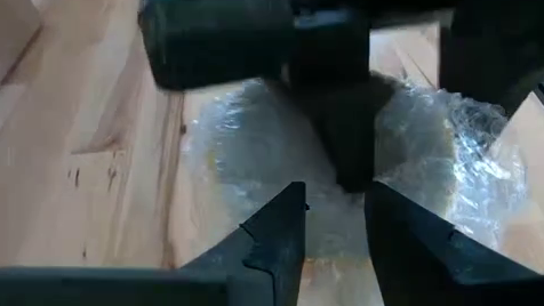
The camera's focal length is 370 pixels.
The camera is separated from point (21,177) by 26 centimeters.
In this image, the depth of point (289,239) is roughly 7 centimeters.
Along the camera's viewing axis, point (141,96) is 30 centimeters out.
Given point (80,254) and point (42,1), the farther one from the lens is point (42,1).
